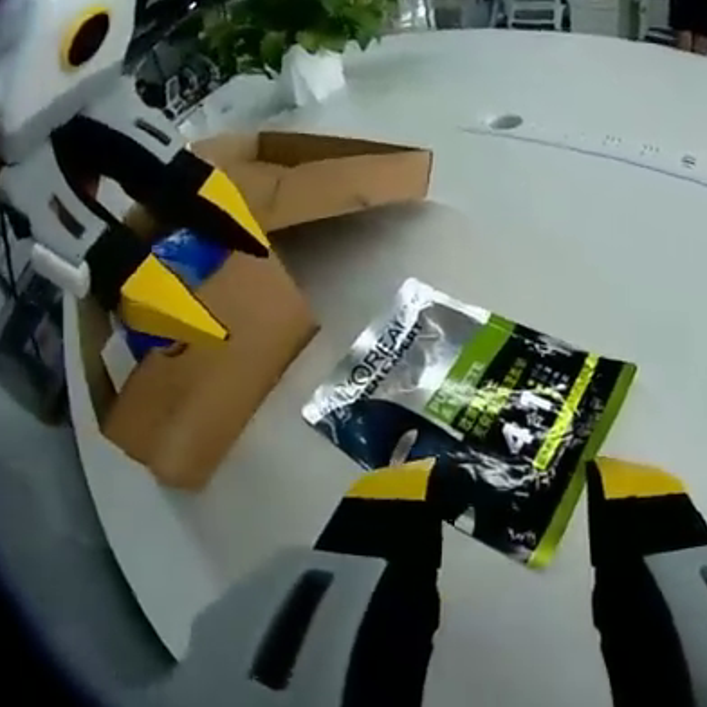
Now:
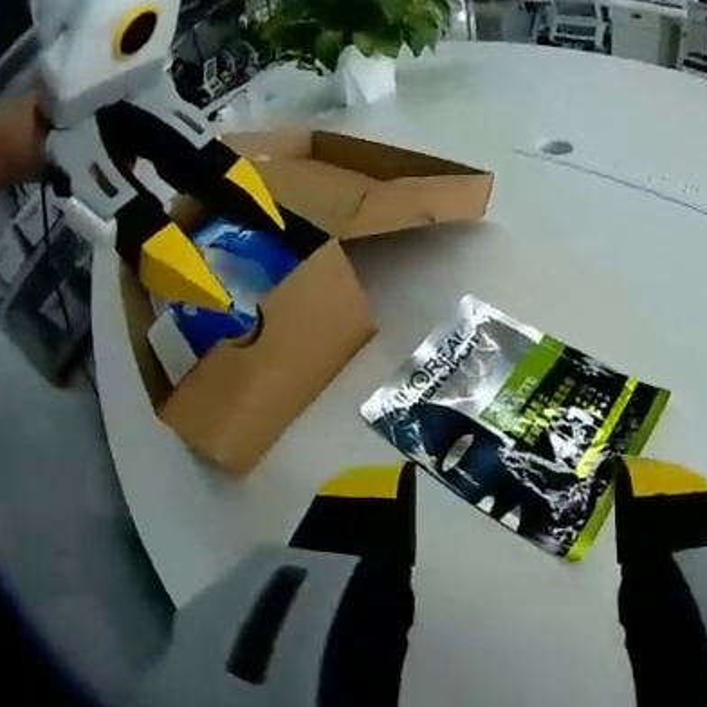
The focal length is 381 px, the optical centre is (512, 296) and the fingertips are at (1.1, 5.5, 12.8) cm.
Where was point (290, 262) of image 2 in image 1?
[217, 262]
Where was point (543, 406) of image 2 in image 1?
[493, 393]
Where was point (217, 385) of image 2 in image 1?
[157, 397]
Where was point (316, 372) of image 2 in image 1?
[259, 376]
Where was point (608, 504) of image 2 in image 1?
[574, 501]
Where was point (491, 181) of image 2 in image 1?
[429, 158]
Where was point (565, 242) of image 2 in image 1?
[515, 215]
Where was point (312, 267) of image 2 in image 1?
[237, 265]
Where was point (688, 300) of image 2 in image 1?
[652, 264]
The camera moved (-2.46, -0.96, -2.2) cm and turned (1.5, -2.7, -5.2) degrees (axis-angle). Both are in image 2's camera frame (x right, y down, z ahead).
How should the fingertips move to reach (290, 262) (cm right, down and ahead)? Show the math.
Same point in image 1: (217, 262)
Lens distortion: too large to triangulate
Depth by eye ≈ 22.4 cm
Right of the camera ≈ -15.0 cm
Down from the camera ≈ -2.2 cm
Offset = (right, down, depth) − fingertips = (-15.0, -2.2, 22.4) − (1.1, 5.5, 12.8) = (-16.1, -7.7, 9.6) cm
Would the fingertips close on that exact spot? no
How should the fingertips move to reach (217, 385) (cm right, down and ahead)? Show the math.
Same point in image 1: (157, 397)
Lens distortion: too large to triangulate
Depth by eye ≈ 15.7 cm
Right of the camera ≈ -16.1 cm
Down from the camera ≈ 4.8 cm
Offset = (right, down, depth) − fingertips = (-16.1, 4.8, 15.7) − (1.1, 5.5, 12.8) = (-17.2, -0.7, 2.9) cm
Would the fingertips close on that exact spot? no
